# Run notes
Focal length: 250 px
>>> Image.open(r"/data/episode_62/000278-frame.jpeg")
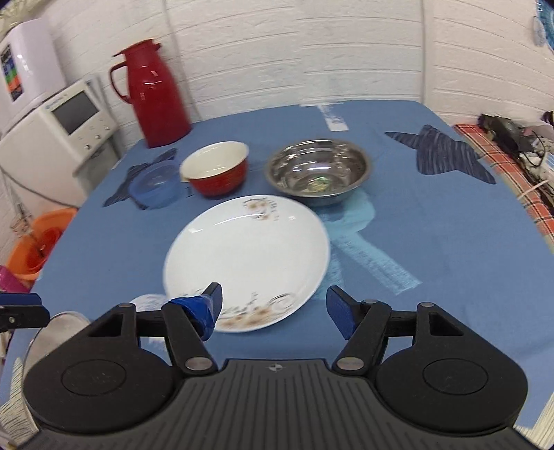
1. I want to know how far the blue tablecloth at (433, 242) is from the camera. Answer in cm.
26.9 centimeters
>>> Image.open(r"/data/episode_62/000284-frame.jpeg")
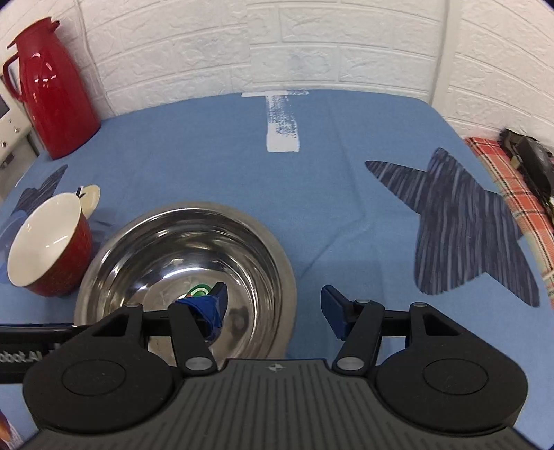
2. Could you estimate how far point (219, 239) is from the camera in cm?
17.3 centimeters
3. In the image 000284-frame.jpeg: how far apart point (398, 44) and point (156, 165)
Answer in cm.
44.3 centimeters
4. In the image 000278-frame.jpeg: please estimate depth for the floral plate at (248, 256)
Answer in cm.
29.8 centimeters
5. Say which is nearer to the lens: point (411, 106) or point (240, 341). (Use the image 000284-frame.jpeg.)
Point (240, 341)
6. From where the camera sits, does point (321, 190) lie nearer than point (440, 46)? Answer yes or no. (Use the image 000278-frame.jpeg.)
Yes
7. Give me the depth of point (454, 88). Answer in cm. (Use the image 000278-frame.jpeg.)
56.7 centimeters
